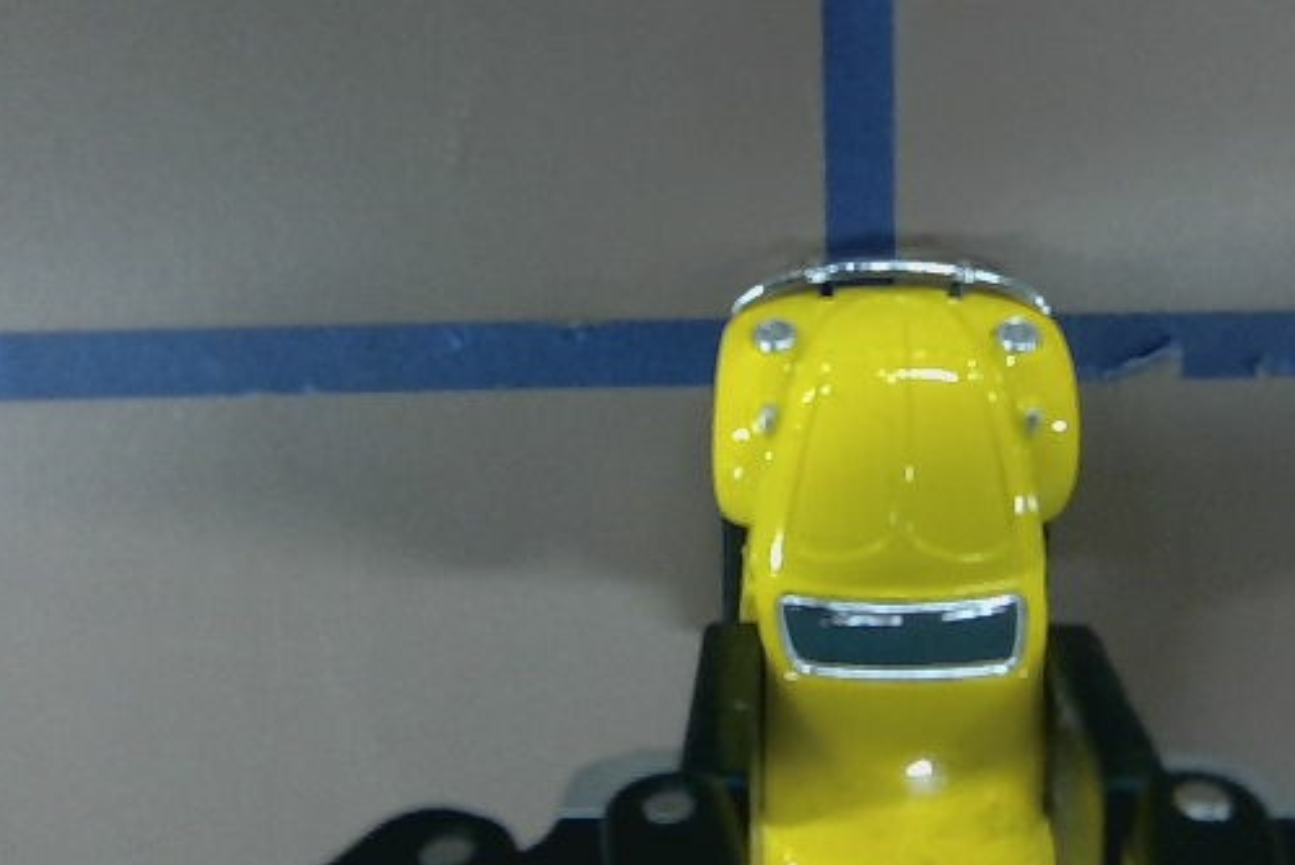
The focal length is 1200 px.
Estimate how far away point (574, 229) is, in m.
0.164
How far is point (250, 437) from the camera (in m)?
0.167
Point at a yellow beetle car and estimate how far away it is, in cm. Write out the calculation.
Position in the image: (896, 398)
Opposite edges: (743, 572), (1044, 572)
Size in pixels = 1044 - 743 = 301 px
Actual size: about 3.6 cm
Depth = focal length * actual size / size in pixels = 1200 * 3.6 / 301 = 14.4 cm
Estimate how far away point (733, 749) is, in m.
0.125
